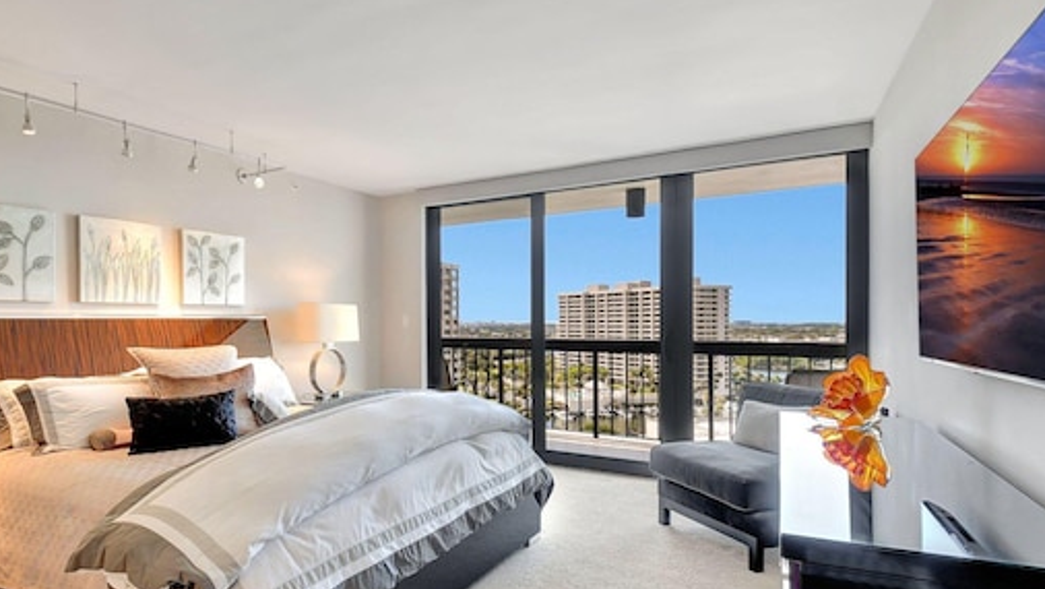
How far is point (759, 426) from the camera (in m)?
3.63
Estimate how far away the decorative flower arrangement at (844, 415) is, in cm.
169.0
